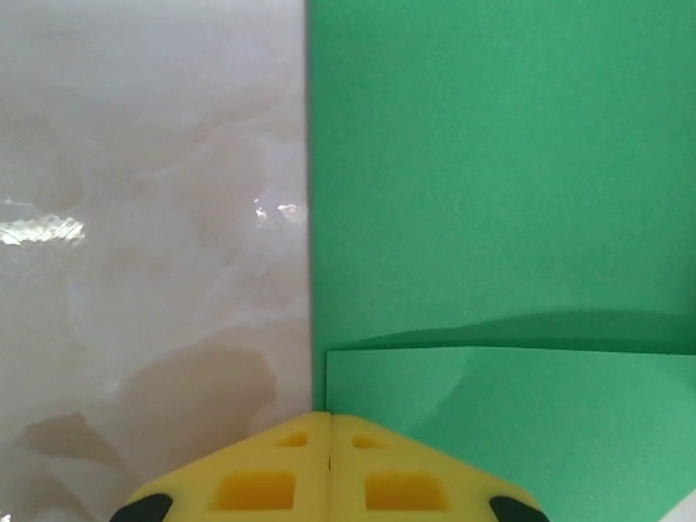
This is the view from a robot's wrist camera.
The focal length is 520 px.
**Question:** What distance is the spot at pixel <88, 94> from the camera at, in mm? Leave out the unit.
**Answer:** 75

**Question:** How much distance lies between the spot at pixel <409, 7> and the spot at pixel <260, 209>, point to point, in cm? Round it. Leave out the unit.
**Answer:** 4

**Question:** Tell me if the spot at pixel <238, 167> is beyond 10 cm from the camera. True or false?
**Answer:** false

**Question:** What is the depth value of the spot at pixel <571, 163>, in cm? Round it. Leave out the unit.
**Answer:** 10

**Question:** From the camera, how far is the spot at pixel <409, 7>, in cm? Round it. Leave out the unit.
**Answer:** 9

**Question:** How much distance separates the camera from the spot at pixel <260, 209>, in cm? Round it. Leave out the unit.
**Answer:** 9

